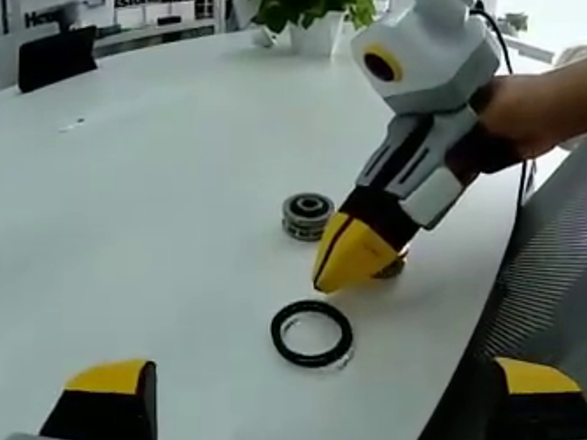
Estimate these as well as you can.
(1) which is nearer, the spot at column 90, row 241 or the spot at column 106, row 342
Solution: the spot at column 106, row 342
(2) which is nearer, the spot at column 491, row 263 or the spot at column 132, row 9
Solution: the spot at column 491, row 263
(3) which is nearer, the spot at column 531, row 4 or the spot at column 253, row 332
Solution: the spot at column 253, row 332
